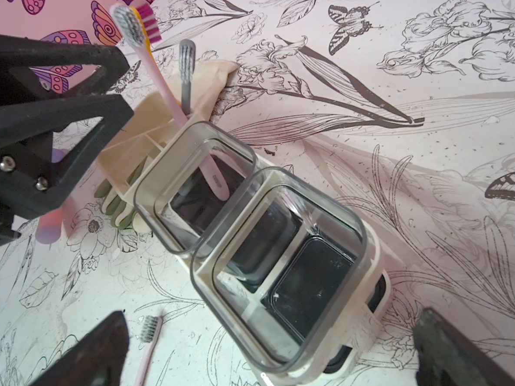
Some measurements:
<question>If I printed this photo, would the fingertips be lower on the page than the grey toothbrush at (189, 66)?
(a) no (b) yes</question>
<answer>b</answer>
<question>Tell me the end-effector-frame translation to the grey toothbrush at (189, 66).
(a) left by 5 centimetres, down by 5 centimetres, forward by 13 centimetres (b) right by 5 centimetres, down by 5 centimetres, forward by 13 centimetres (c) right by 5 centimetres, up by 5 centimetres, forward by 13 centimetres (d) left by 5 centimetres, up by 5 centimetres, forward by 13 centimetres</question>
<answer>d</answer>
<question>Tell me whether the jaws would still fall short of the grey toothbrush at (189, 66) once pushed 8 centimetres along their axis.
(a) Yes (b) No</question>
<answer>a</answer>
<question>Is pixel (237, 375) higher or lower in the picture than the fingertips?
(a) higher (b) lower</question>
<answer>b</answer>
